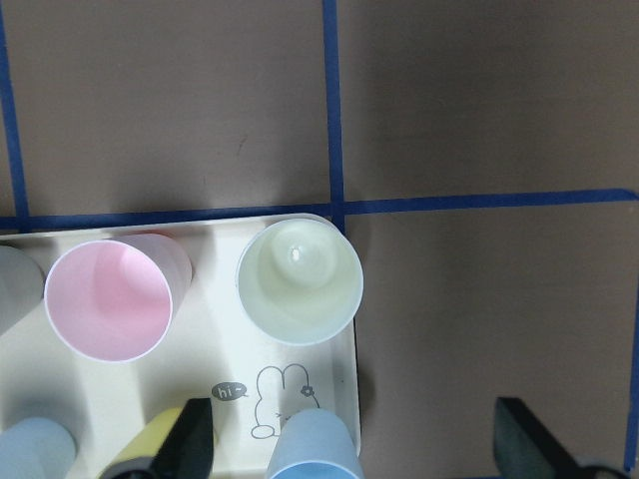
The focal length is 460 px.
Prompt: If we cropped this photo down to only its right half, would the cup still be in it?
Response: no

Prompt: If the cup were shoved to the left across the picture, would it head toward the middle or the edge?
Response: the edge

